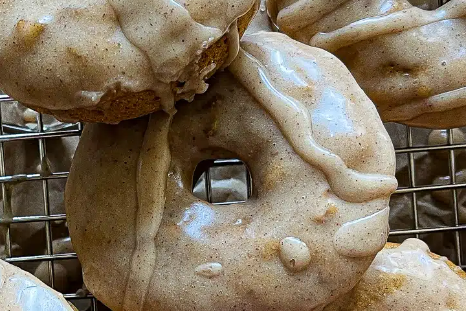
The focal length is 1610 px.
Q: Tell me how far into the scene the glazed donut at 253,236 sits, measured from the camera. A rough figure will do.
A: around 36 centimeters
